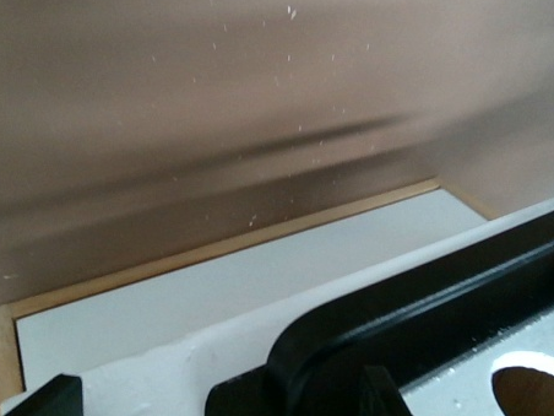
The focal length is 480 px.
The actual distance between the surface at 504,108 and the panel at 139,379 is close to 39 cm.
The photo places the panel at 139,379 at a depth of 16 cm.
The surface at 199,209 sits 30 cm from the camera.
